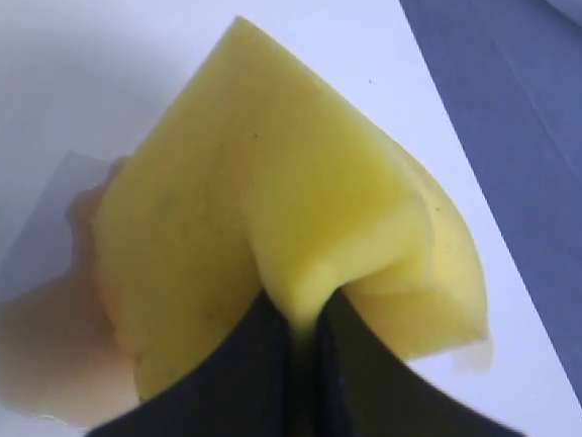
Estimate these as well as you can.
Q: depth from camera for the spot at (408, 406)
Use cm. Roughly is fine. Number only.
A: 7
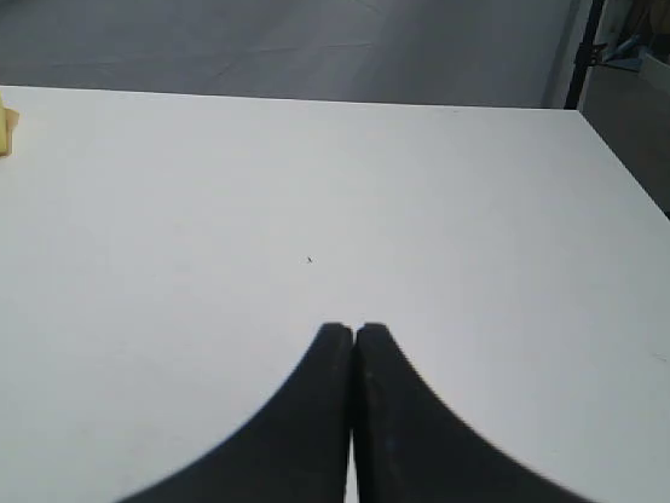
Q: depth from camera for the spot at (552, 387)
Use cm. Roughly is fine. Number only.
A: 36
